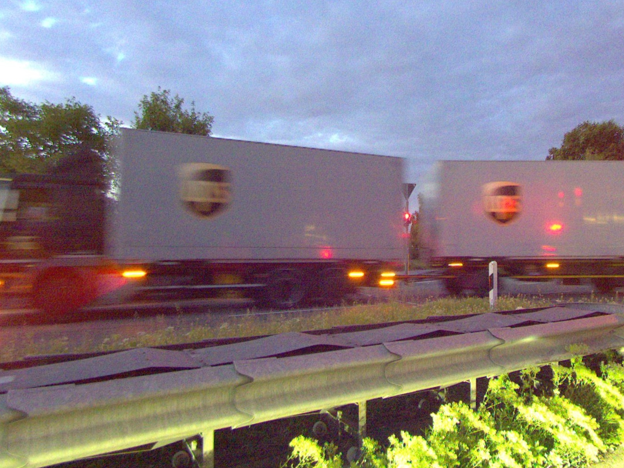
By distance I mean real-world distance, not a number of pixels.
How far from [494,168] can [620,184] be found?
3830 mm

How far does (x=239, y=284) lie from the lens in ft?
36.3

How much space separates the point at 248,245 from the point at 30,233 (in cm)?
438

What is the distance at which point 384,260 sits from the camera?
1247 cm

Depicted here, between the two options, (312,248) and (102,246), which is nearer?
(102,246)

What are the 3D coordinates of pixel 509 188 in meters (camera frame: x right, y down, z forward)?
(5.91, -1.32, 13.35)

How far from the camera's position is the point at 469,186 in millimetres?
13434

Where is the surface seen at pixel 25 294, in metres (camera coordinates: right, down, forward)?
(-5.65, 1.16, 9.64)

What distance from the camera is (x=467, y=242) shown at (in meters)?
13.3

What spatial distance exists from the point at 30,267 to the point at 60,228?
0.90m

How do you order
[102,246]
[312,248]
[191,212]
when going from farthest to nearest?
1. [312,248]
2. [191,212]
3. [102,246]

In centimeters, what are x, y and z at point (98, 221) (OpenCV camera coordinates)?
(-446, -26, 1011)

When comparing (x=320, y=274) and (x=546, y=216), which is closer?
(x=320, y=274)

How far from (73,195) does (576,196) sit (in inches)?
547

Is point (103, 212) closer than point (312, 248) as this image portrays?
Yes

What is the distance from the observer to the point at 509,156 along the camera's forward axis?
44.7 feet

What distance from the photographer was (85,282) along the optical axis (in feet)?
32.9

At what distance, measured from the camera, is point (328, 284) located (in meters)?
11.9

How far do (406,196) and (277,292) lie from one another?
441 cm

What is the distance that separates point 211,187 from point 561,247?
396 inches

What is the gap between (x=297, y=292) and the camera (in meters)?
11.7

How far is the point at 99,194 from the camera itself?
10189 mm

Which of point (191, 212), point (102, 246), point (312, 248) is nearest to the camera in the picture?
point (102, 246)
